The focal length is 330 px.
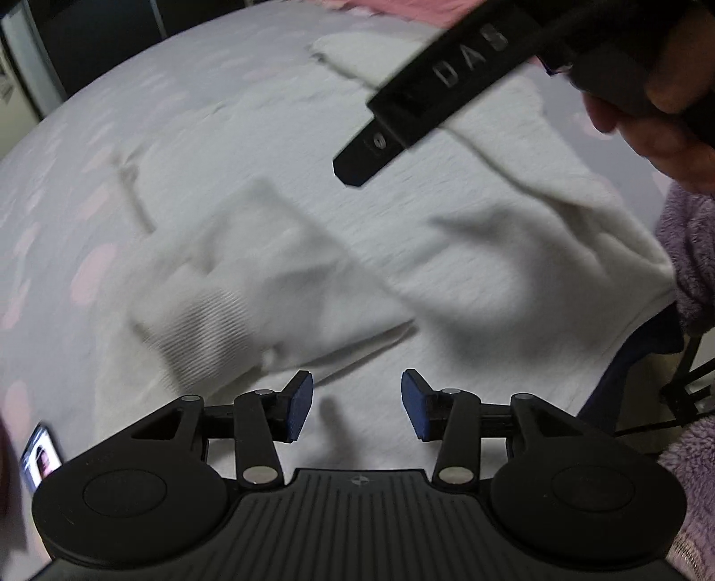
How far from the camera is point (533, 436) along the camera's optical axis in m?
0.070

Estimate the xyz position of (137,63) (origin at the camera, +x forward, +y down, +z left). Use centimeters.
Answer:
(78.4, -87.6, 82.7)

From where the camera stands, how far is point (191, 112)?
41.5 centimetres

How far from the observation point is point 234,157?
1.073ft

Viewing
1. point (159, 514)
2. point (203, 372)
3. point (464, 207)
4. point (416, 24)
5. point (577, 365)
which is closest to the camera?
point (159, 514)

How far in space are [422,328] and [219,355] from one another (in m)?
0.130

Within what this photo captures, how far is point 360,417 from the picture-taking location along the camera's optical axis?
0.197 meters

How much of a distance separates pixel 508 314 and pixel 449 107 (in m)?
0.174

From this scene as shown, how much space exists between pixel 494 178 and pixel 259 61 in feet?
1.746

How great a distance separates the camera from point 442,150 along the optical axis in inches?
12.15

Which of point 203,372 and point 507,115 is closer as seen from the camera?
point 203,372

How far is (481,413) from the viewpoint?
0.301 feet

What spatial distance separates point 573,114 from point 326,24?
64.7cm

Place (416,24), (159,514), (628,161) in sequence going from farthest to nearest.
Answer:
(416,24) → (628,161) → (159,514)

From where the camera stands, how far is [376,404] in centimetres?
20.0

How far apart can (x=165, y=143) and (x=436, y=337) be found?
17.00 inches

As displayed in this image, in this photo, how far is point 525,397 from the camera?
9.4cm

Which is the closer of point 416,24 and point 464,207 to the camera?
point 464,207

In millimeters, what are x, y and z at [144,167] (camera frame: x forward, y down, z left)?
(344, -172, 282)

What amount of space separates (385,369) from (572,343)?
141 mm

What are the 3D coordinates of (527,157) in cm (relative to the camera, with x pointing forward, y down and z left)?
(27.5, -13.8, -16.2)

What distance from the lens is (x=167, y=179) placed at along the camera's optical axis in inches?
12.64

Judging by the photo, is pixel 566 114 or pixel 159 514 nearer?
pixel 159 514
